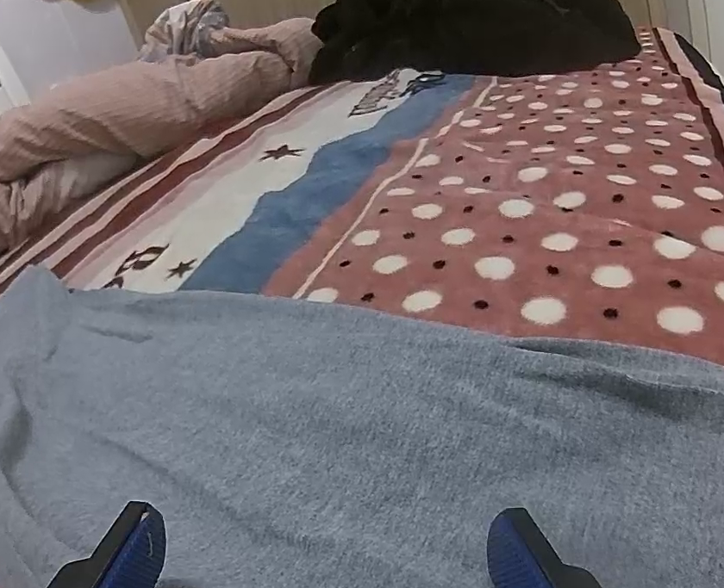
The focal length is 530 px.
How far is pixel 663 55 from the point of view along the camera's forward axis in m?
0.622

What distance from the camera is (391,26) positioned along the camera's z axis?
83.7 centimetres

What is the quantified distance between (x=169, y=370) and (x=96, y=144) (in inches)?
28.68

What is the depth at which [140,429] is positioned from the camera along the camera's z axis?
0.210 meters

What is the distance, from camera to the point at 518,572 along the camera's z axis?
90 mm

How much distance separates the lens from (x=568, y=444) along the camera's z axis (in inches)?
5.68

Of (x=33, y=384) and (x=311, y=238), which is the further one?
(x=311, y=238)

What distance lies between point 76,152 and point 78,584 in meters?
0.901

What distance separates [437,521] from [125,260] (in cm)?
39.4

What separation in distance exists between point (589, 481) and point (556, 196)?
215 millimetres

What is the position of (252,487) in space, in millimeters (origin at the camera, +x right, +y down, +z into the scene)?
(-36, 63, 164)

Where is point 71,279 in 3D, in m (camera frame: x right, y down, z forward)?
(-0.278, -0.022, 0.461)

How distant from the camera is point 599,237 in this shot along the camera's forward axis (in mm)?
257

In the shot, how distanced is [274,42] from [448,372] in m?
0.954

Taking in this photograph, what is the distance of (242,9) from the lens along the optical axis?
188.8 centimetres

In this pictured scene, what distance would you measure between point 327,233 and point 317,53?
0.778 m

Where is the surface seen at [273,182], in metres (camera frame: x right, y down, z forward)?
(-0.081, -0.107, 0.489)

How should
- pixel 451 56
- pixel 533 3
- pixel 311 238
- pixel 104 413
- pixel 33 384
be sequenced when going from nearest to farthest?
pixel 104 413
pixel 33 384
pixel 311 238
pixel 533 3
pixel 451 56

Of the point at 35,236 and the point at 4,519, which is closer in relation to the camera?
the point at 4,519

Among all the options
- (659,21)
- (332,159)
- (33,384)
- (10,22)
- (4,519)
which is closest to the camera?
(4,519)

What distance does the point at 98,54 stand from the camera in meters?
2.006

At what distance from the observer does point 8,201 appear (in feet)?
2.395

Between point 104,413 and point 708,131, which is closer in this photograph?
point 104,413
